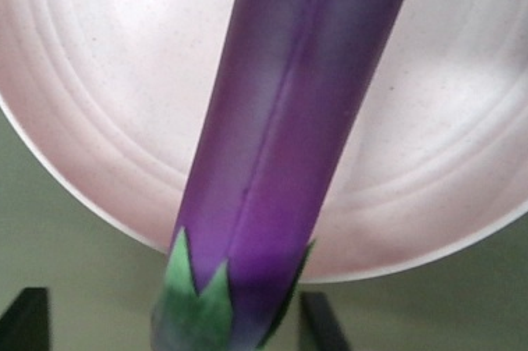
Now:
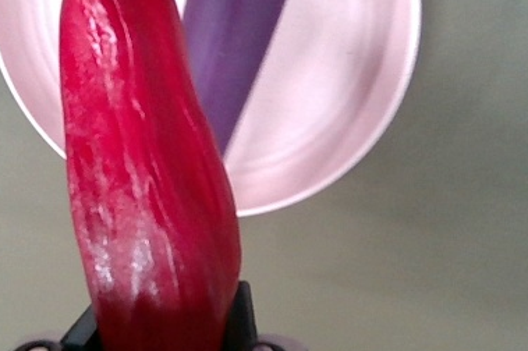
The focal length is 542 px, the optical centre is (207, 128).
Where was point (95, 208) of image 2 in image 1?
moved
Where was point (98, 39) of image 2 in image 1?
out of view
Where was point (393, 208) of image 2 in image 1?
out of view
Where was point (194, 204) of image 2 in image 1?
moved
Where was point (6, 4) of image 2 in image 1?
out of view
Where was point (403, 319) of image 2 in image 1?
out of view
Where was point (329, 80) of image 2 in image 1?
[497, 46]
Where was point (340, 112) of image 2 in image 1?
[520, 99]
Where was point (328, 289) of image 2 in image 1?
out of view
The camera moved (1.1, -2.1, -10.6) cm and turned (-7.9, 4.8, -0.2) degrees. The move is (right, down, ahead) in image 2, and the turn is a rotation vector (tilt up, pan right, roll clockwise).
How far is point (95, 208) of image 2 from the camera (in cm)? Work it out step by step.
Same point in image 1: it moved, so can't triangulate
Depth ≈ 11.2 cm
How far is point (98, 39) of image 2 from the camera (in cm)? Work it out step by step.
Same point in image 1: out of view, so can't triangulate
Depth ≈ 10.8 cm
